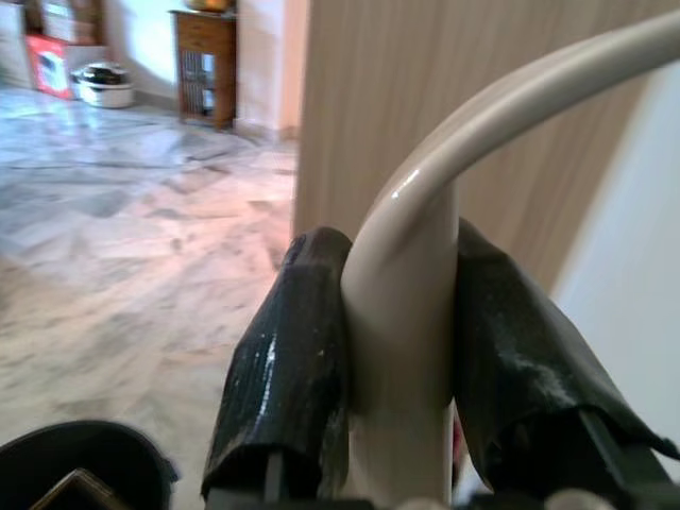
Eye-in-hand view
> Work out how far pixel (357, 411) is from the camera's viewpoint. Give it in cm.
approx. 7.6 centimeters
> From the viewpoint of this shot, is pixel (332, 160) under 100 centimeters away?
yes
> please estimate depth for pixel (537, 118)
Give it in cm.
approx. 6.0 centimeters
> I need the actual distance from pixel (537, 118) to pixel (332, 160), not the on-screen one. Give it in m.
approx. 0.623 meters
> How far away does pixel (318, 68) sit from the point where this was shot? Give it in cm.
approx. 61.7 centimeters
